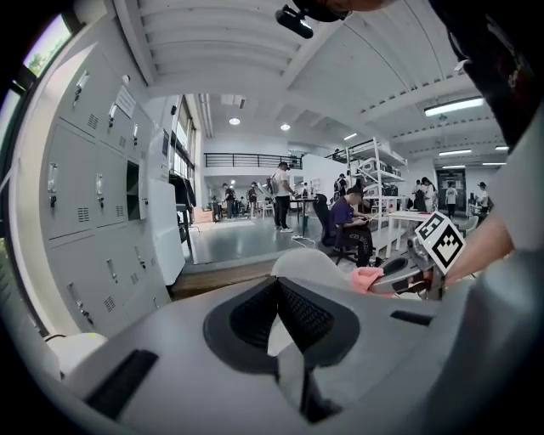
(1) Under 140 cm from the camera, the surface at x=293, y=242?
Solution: Nope.
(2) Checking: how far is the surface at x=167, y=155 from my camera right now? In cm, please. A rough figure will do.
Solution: Approximately 183 cm.
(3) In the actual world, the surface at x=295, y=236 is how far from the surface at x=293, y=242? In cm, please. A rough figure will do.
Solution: approx 19 cm
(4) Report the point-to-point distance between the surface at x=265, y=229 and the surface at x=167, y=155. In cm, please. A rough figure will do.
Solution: 262 cm or so.
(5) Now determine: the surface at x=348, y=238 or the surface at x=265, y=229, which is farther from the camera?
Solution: The surface at x=265, y=229 is the farther one.
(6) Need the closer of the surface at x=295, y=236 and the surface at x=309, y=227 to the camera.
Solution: I'd say the surface at x=295, y=236.
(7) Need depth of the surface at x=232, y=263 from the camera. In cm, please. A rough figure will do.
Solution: I'd estimate 154 cm.
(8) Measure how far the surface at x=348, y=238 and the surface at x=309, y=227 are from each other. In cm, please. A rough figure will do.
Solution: My estimate is 163 cm.
